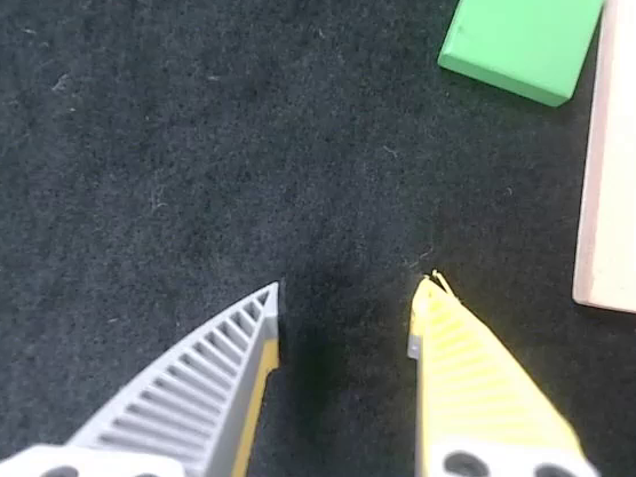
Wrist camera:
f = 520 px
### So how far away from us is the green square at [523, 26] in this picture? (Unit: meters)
approximately 0.133m

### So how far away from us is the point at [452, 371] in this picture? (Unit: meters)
approximately 0.100m

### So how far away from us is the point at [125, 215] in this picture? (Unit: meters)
approximately 0.137m

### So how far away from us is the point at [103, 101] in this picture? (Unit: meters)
approximately 0.139m

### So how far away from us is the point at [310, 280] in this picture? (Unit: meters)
approximately 0.136m

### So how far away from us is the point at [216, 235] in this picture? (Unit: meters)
approximately 0.137m

